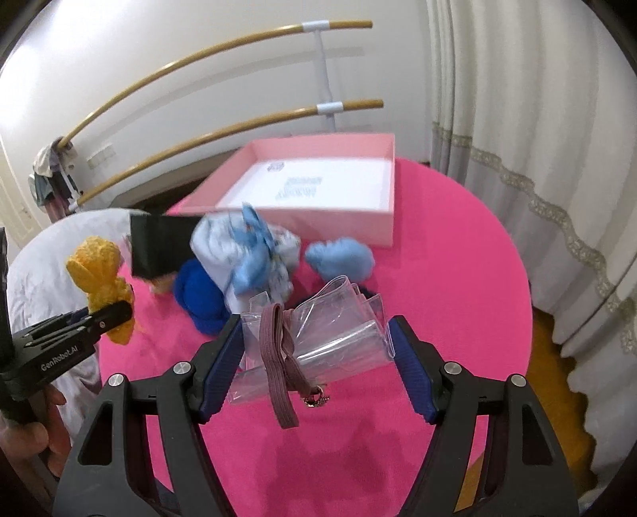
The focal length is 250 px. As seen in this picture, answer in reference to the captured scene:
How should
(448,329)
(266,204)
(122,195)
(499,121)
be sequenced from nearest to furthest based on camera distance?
(448,329), (266,204), (499,121), (122,195)

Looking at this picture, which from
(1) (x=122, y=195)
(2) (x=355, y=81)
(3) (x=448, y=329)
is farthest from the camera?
(1) (x=122, y=195)

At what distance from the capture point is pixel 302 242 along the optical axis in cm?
27.5

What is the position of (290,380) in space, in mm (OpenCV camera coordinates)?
(-11, 51, 92)

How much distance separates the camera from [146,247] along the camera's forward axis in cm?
15.5

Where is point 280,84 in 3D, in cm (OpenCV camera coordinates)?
(-20.8, -100.5, 116.5)

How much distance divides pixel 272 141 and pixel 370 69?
1.228 meters

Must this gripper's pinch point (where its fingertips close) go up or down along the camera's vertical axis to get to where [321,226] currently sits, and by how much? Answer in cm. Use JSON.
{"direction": "up", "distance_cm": 6.8}

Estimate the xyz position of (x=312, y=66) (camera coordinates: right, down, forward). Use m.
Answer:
(-0.021, -1.098, 1.106)

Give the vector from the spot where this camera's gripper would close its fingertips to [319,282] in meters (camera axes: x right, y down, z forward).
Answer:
(0.002, -0.012, 0.106)

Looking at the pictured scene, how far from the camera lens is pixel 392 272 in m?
0.230

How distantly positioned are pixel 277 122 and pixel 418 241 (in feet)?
3.555

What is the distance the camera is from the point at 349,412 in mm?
147

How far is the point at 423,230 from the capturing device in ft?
0.864

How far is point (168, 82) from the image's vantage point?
38.99 inches

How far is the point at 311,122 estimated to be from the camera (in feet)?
4.435

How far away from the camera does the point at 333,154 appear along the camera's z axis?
16.59 inches

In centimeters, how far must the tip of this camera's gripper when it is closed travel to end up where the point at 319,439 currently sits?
8.8

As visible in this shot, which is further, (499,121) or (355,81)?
(355,81)

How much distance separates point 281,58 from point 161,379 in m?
1.534

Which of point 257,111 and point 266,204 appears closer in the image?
point 266,204

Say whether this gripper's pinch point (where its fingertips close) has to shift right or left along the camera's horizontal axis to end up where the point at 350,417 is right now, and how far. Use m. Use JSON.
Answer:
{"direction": "right", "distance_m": 0.023}

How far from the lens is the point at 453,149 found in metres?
1.144

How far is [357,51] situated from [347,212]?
144.3 cm

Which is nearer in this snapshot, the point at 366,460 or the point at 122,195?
the point at 366,460

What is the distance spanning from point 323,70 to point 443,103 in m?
0.701

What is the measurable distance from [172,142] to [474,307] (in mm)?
1724
